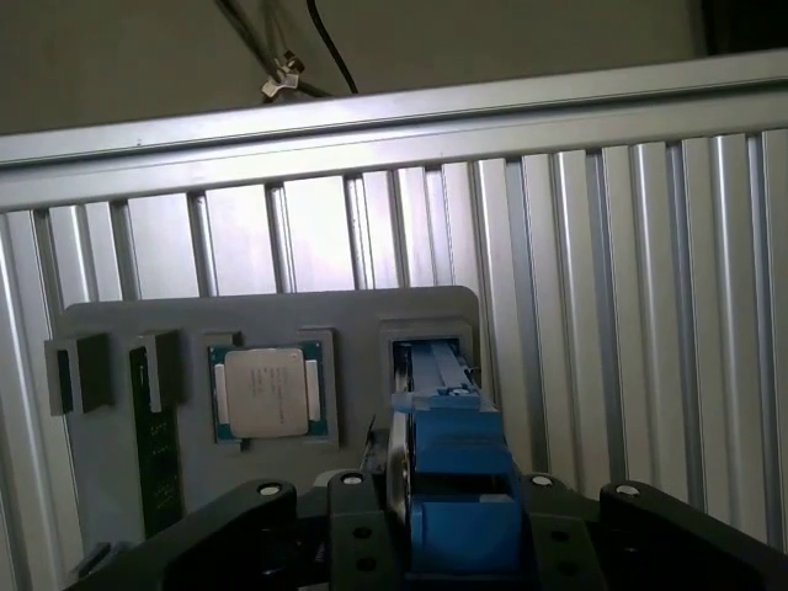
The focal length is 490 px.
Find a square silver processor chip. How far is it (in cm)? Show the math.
Pixel: (264, 378)
Endpoints: (263, 348), (270, 438)
Apparent span = √((270 - 263)² + (438 - 348)²) = 90 px
True span ≈ 4.3 cm
Depth = focal length · true span / apparent span = 490 · 4.3 / 90 = 23.4 cm
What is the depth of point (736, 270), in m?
0.255
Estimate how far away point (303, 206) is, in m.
0.253
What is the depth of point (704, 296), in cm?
25.5
